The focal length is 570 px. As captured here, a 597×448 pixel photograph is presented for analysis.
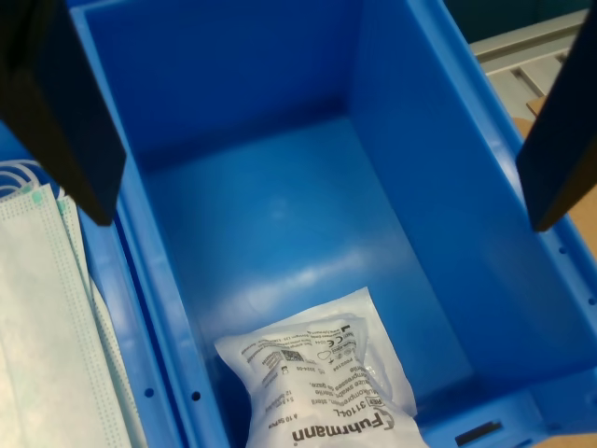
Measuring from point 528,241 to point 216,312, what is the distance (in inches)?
6.43

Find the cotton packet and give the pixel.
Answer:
(322, 378)

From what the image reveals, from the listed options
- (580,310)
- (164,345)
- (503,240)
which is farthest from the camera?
(503,240)

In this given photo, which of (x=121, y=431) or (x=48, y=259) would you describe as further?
(x=48, y=259)

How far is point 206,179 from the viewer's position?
0.343m

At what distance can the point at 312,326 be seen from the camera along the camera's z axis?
0.290 m

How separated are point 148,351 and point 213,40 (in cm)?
16.3

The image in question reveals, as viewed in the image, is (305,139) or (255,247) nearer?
(255,247)

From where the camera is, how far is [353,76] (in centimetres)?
34.3

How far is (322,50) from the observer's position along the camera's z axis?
0.321m

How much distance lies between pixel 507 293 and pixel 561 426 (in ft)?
0.183

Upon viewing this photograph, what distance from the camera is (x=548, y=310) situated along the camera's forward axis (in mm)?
225

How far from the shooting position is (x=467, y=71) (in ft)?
0.795

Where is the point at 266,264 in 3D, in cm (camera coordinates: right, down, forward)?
(-1.9, 2.4, 32.3)

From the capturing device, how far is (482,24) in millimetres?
472

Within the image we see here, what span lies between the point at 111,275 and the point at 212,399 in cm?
5.3

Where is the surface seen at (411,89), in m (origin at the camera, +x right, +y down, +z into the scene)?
(0.053, -0.064, 0.277)

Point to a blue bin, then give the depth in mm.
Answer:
(448,205), 276 mm

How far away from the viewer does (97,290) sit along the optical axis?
1.004ft
